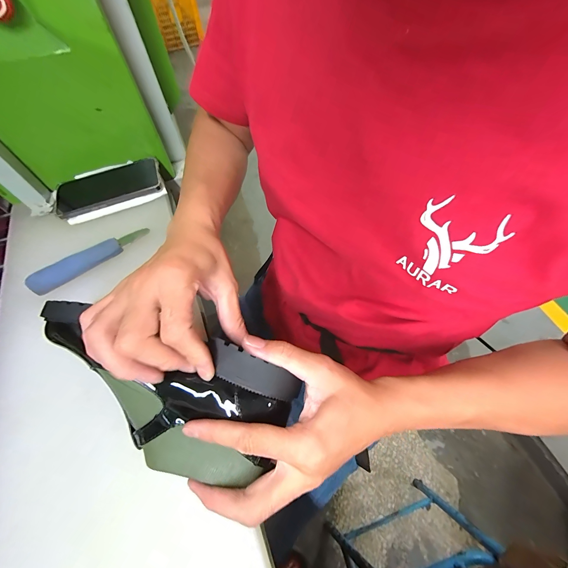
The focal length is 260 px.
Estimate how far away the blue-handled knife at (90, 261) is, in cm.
35.3
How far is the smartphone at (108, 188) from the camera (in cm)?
42.3
